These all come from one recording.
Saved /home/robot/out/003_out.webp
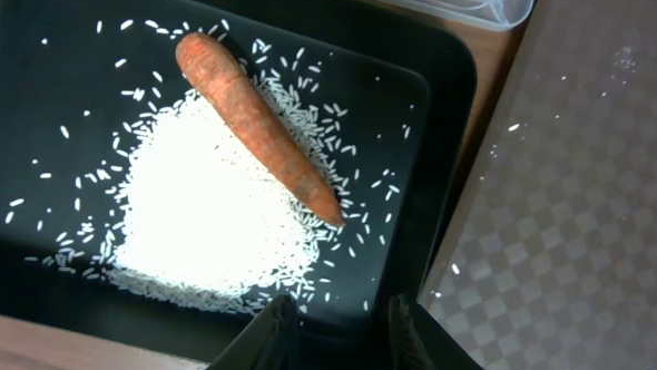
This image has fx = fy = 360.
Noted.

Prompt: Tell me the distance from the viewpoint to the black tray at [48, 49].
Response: Around 20.2 cm

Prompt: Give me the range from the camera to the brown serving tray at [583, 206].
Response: Around 22.1 cm

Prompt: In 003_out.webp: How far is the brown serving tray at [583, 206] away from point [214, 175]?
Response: Around 22.5 cm

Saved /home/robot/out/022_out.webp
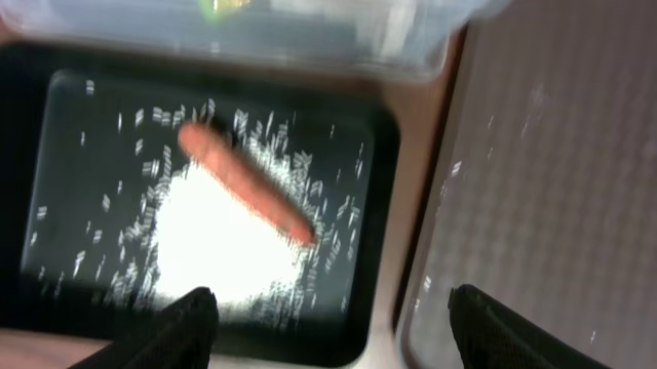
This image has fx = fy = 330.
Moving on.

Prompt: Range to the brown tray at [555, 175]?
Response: Around 26.7 cm

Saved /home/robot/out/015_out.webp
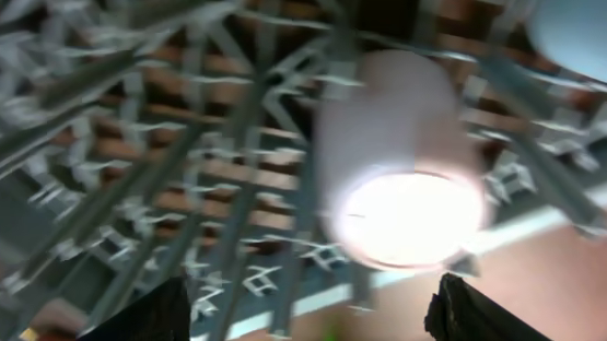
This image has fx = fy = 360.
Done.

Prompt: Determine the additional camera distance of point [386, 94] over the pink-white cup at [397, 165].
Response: Around 2.3 cm

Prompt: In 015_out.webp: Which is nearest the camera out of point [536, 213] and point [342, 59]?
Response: Point [342, 59]

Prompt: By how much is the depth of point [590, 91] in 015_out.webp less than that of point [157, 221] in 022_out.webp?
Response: 6.2 cm

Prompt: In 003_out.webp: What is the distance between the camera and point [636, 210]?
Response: Around 22.3 cm

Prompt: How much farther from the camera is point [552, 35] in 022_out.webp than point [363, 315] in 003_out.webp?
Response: 5.4 cm

